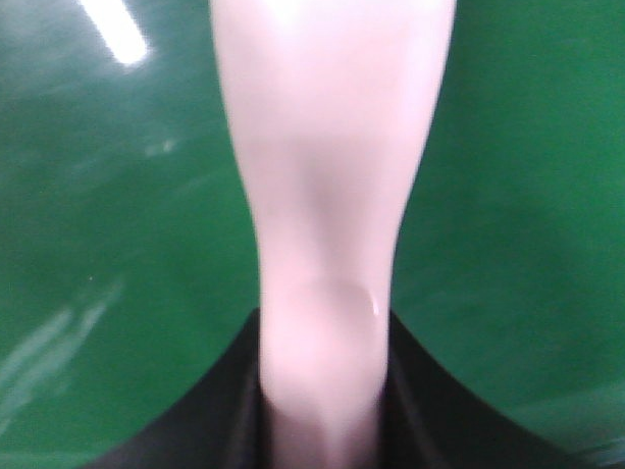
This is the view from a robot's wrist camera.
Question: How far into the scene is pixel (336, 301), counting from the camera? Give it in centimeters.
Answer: 9.4 centimeters

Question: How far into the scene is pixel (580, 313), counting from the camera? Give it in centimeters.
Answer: 23.4 centimeters

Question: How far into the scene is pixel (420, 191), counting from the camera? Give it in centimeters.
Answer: 20.3 centimeters

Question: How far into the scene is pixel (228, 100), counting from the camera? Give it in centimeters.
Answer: 10.7 centimeters

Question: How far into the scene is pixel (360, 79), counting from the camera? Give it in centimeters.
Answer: 8.7 centimeters

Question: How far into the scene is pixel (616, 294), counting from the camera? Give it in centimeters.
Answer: 23.2 centimeters

